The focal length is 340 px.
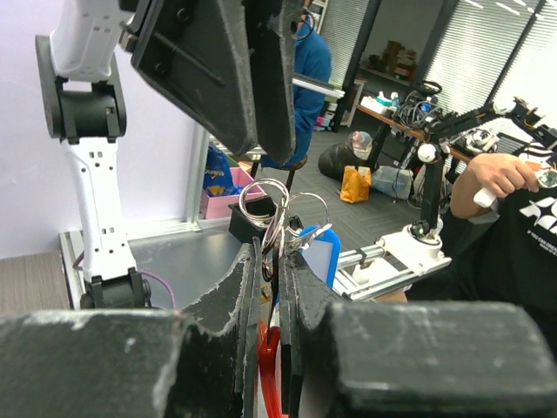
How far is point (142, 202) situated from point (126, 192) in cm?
4.6

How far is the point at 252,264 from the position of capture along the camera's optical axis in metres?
0.116

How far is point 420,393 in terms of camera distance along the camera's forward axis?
0.030 metres

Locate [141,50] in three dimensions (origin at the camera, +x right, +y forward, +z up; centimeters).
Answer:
(-7.4, 18.1, 8.5)

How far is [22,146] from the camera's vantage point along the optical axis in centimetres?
60.9

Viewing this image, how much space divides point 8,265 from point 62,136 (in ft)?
1.224

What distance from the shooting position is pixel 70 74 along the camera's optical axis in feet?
1.375

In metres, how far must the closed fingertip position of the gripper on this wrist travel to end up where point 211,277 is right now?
0.625

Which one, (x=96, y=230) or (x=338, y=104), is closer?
(x=96, y=230)

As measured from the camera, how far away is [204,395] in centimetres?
3.5

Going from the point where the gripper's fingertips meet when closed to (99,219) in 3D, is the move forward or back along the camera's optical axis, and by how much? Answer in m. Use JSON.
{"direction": "forward", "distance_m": 0.314}

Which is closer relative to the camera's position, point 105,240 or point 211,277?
point 105,240

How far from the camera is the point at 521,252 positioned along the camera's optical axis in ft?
2.865

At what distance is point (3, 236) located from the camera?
2.170 ft

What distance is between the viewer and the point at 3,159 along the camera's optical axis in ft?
1.973

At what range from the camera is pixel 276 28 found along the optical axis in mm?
191

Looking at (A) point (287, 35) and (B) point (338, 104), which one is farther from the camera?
(B) point (338, 104)

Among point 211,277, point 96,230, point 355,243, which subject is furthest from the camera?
point 355,243

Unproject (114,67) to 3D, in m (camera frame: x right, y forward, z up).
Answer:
(-0.226, 0.464, 0.197)

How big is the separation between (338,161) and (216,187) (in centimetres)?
272.1

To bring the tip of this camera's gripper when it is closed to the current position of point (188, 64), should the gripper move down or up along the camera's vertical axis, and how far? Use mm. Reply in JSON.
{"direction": "up", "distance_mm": 96}

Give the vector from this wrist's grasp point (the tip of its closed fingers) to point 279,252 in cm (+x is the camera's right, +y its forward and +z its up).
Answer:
(0.4, -1.9, 0.2)

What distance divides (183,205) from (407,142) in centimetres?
348.6

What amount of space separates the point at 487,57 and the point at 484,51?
7.7 cm

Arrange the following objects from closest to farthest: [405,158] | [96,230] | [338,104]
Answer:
[96,230] → [405,158] → [338,104]

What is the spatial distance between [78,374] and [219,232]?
34.36 inches

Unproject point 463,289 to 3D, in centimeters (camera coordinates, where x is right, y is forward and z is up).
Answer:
(54.4, 100.1, -23.2)
